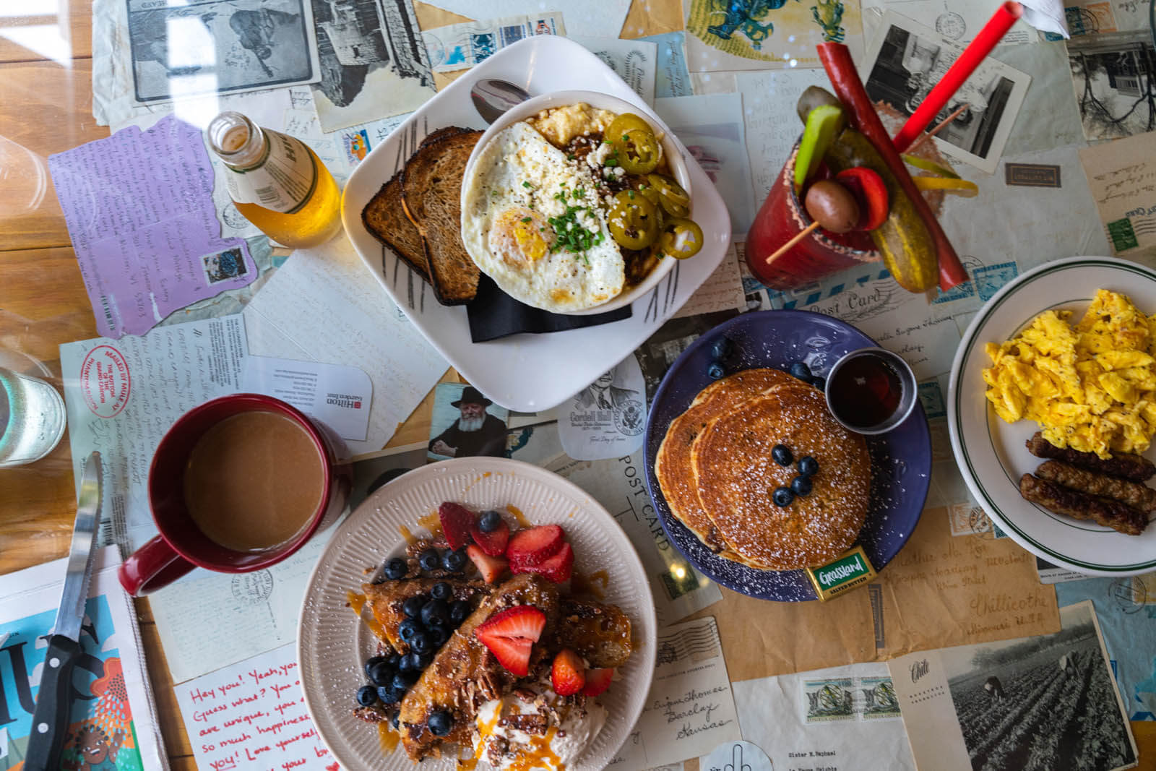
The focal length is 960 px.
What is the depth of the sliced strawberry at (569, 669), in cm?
65.3
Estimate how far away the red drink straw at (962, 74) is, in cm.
56.0
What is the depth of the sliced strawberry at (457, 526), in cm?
69.2
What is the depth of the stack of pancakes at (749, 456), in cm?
68.8
